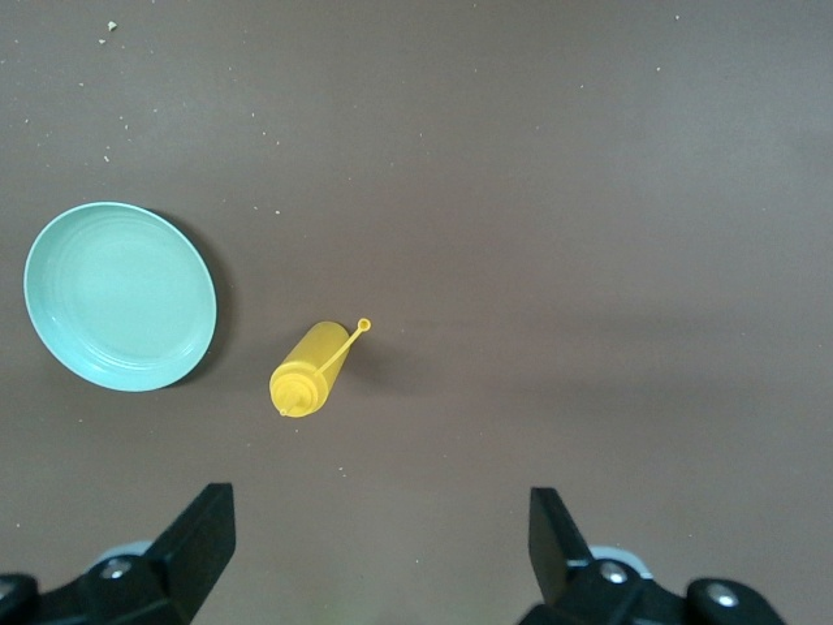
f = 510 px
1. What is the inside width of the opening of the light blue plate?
0.187 metres
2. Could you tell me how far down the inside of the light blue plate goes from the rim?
0.020 metres
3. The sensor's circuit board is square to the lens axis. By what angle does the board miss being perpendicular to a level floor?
77°
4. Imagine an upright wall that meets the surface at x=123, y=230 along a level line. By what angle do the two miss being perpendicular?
13°
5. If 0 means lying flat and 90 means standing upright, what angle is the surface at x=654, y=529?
0°
